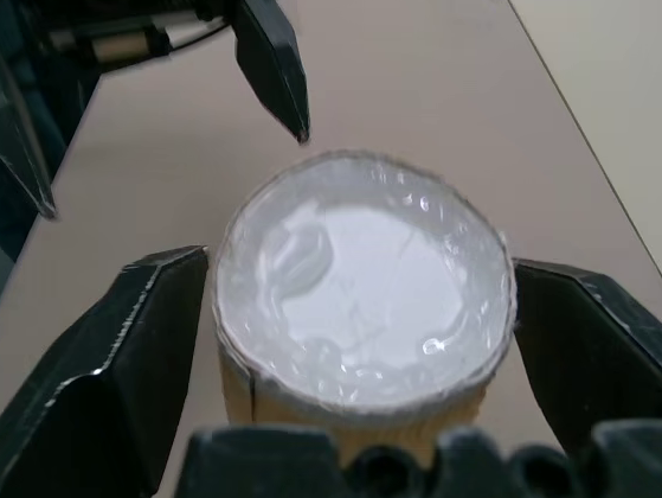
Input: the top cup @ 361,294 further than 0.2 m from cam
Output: No.
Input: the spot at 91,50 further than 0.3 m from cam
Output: No.
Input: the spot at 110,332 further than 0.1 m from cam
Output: No.
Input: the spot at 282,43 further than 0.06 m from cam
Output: Yes.
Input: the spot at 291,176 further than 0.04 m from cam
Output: Yes.
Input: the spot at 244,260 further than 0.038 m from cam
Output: Yes.
